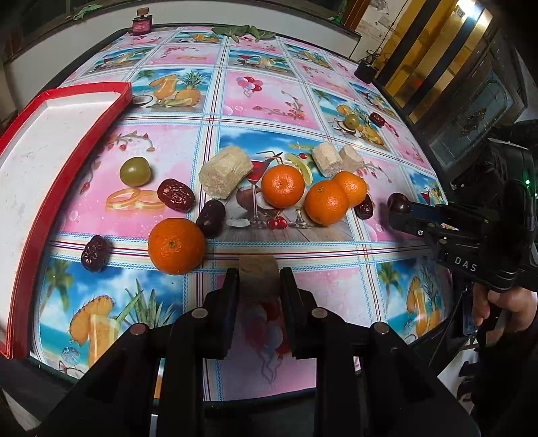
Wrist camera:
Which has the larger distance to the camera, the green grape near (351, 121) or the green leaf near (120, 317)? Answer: the green grape
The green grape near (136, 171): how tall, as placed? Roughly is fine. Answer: roughly 19 mm
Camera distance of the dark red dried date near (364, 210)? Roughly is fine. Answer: roughly 184 mm
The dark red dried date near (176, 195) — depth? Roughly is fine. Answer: roughly 139 mm
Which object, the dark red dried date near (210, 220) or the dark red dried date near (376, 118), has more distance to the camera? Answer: the dark red dried date near (376, 118)
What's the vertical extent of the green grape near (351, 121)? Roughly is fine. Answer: roughly 18 mm
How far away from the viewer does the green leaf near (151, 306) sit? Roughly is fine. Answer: roughly 114 mm
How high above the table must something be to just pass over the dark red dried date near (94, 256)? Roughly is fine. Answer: roughly 15 mm
